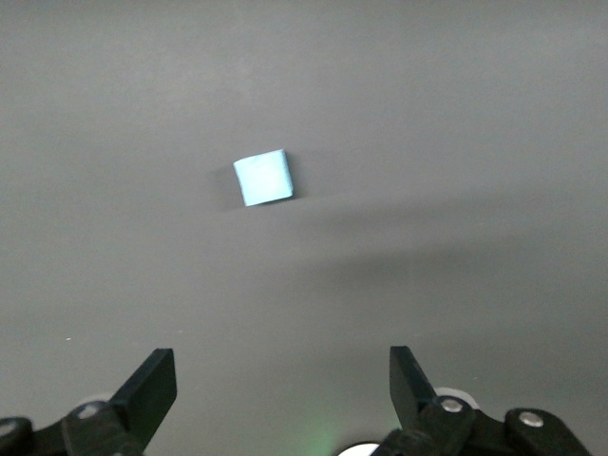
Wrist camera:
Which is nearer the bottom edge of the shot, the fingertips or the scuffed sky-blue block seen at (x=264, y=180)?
The fingertips
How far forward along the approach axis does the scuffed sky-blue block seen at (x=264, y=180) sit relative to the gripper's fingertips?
Roughly 32.2 cm
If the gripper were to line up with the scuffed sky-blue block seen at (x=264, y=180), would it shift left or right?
Left
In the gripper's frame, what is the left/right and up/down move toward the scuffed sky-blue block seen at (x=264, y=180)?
Left: 4.5 cm, then up: 10.2 cm
